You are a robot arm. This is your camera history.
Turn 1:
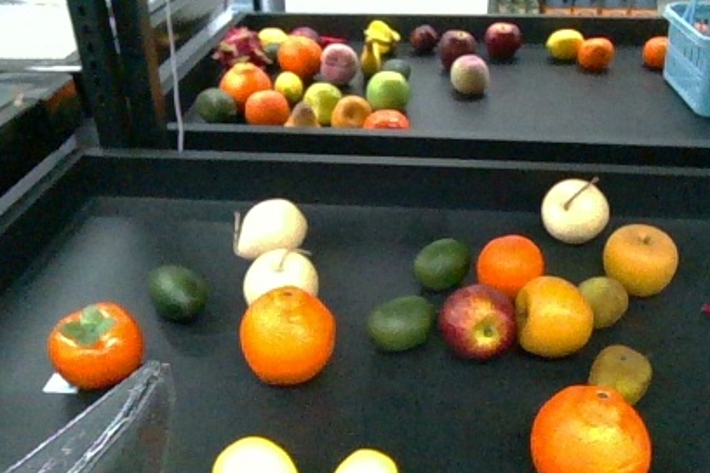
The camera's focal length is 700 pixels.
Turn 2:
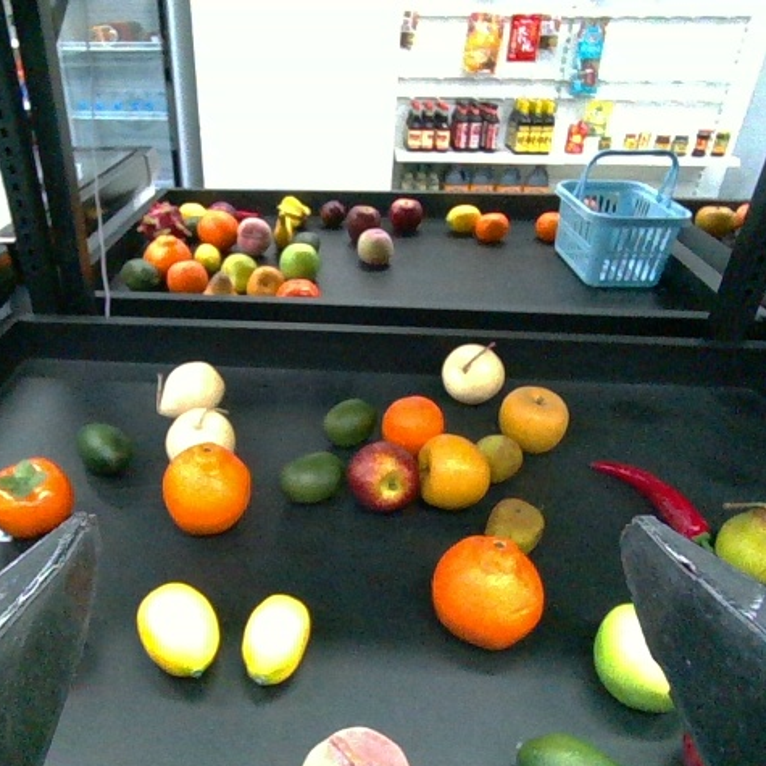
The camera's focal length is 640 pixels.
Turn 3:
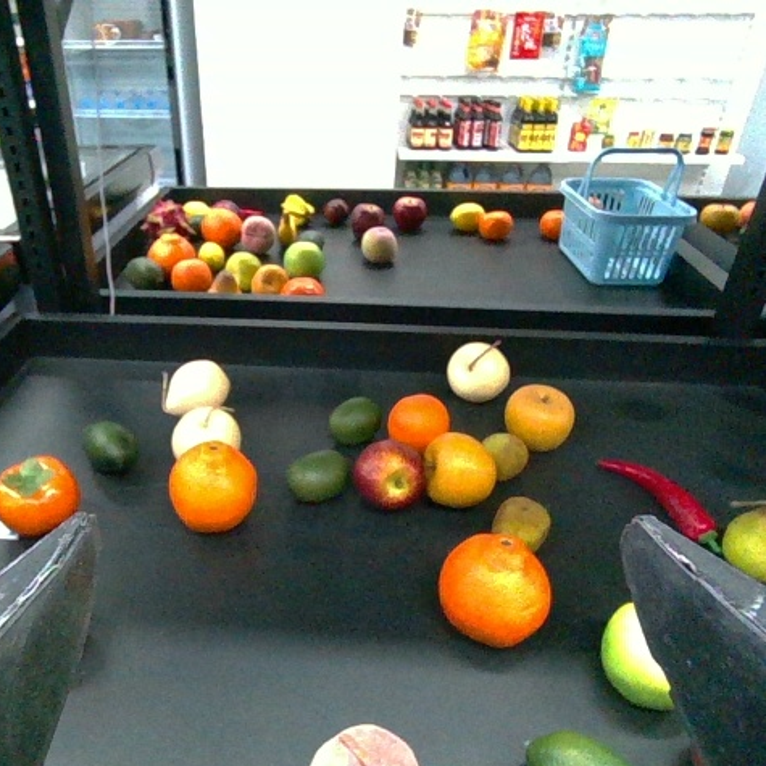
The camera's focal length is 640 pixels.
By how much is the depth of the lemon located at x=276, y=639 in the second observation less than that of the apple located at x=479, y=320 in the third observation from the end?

17 centimeters.

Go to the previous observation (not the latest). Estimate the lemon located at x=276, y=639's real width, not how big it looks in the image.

Around 6 centimeters.

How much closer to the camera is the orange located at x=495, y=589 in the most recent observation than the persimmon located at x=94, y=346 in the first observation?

12 centimeters.

